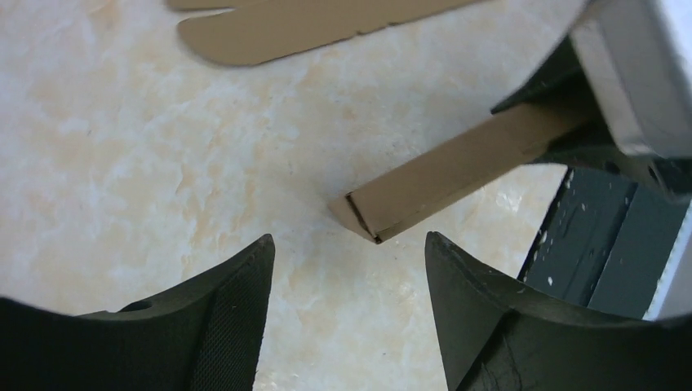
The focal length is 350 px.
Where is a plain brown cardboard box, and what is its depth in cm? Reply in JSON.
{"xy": [400, 199], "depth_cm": 18.0}
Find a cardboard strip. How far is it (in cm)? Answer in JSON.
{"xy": [275, 28], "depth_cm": 32.5}
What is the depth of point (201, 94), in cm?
31.7
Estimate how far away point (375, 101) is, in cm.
32.9
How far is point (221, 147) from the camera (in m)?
0.313
